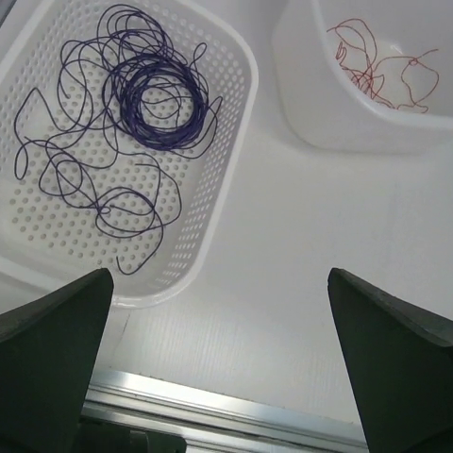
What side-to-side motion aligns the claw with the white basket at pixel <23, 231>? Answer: 8.3in to the left
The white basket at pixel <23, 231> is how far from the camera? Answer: 15.4in
